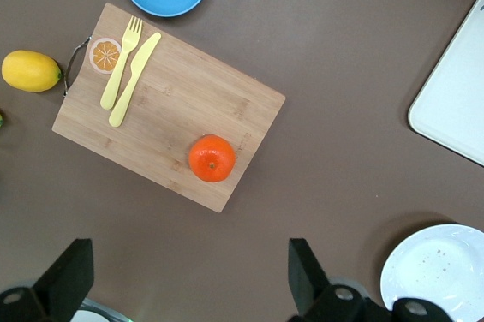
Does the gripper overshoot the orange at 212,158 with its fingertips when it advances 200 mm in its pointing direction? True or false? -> False.
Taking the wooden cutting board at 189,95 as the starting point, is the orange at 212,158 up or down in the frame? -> Down.
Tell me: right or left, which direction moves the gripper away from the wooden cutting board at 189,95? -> Right.
